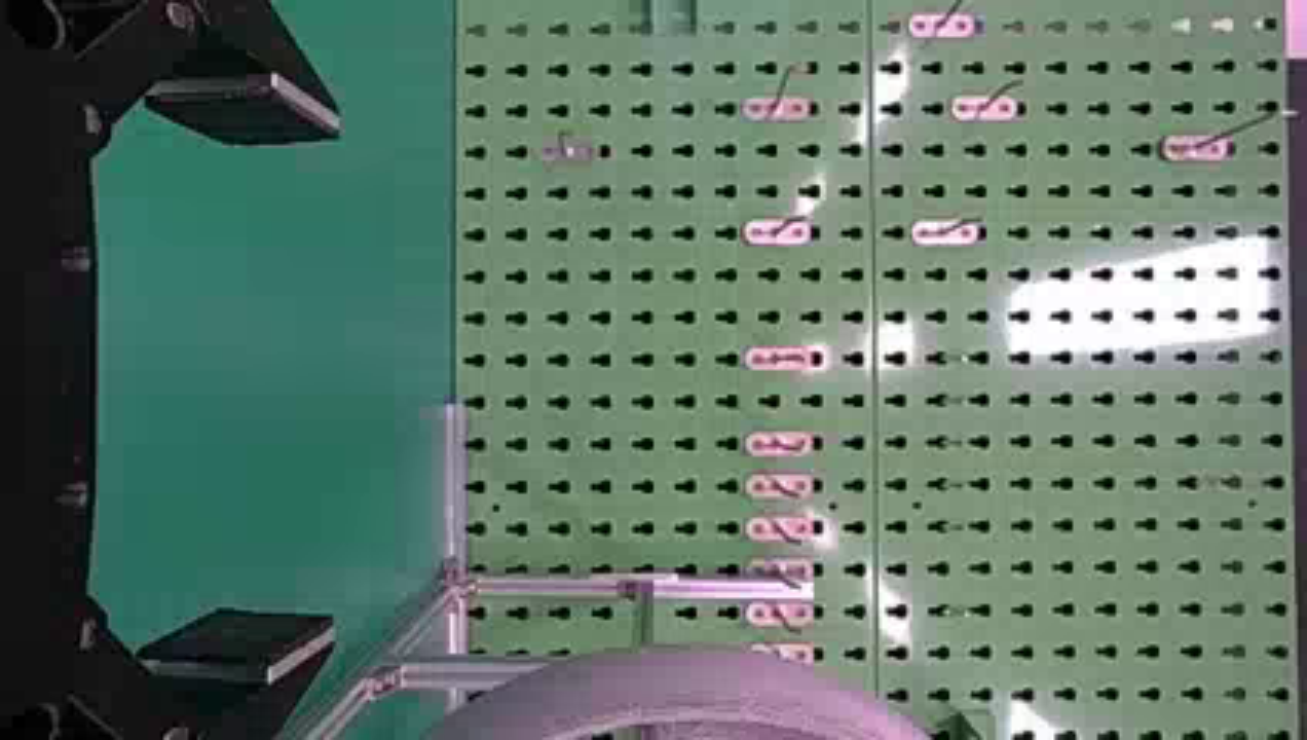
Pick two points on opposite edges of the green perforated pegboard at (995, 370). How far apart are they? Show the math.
Actual size ≈ 96.8 cm
Edges: (460, 370), (1286, 370)
Apparent size = 1286 - 460 = 826 px
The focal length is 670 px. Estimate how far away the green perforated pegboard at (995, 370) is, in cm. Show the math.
Depth = focal length × actual size / apparent size = 670 × 96.8 / 826 = 78.5 cm
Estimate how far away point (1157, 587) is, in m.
0.772
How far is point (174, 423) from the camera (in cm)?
32.8
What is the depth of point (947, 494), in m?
0.772
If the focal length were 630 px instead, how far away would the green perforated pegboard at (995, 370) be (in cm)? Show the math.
Depth = focal length × actual size / apparent size = 630 × 96.8 / 826 = 73.8 cm
